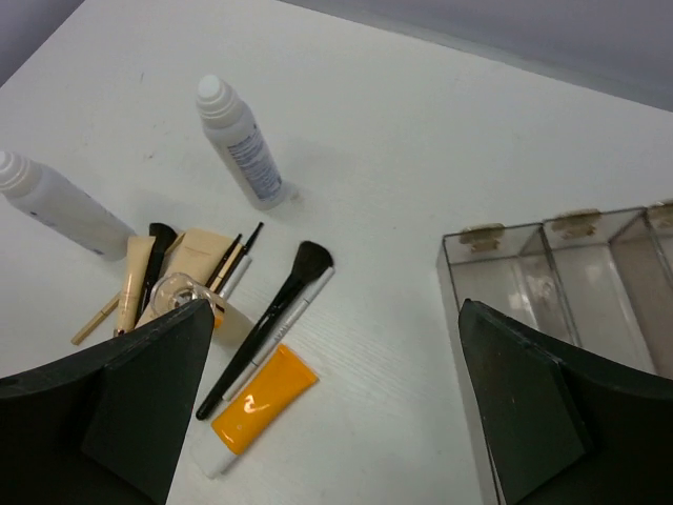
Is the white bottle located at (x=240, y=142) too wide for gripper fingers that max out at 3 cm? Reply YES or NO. YES
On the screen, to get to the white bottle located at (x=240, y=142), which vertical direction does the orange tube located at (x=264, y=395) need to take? up
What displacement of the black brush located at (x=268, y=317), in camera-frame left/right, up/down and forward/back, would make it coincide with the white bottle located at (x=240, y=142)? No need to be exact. 2 cm left, 15 cm up, 5 cm back
